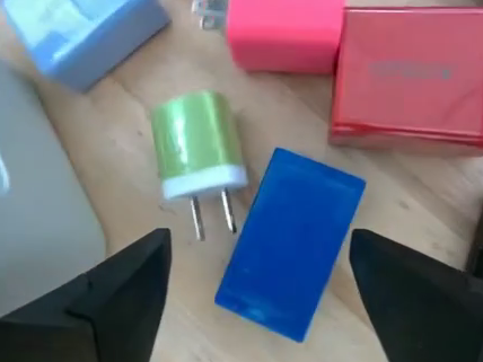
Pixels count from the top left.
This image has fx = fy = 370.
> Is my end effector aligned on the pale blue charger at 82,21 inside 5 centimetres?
no
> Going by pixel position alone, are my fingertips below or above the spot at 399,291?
above
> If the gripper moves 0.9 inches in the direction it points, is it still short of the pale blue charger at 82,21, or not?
yes
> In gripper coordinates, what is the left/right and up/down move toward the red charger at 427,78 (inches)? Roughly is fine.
right: 2 / up: 2
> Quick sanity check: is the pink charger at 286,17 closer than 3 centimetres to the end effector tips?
no
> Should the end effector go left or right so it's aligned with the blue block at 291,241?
right
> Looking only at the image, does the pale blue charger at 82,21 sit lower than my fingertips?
no
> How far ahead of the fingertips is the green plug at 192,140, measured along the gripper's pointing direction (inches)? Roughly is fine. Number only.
1
